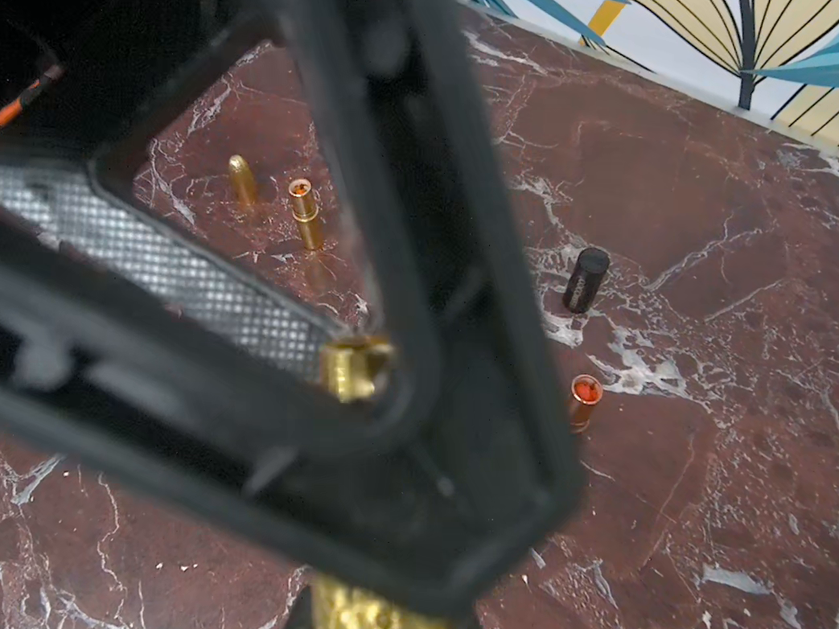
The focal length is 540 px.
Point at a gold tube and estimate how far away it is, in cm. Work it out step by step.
Location: (302, 194)
Edges: (297, 178), (314, 250)
Apparent size = √((314 - 297)² + (250 - 178)²) = 74 px
Real size ≈ 5.6 cm
Depth = focal length · real size / apparent size = 540 · 5.6 / 74 = 40.9 cm
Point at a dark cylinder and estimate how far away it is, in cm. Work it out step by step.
Location: (591, 264)
Edges: (571, 311), (598, 249)
Apparent size = √((598 - 571)² + (311 - 249)²) = 68 px
Real size ≈ 4.7 cm
Depth = focal length · real size / apparent size = 540 · 4.7 / 68 = 37.3 cm
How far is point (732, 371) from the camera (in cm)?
36.0
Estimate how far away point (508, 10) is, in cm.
60.0
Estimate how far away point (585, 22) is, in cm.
55.4
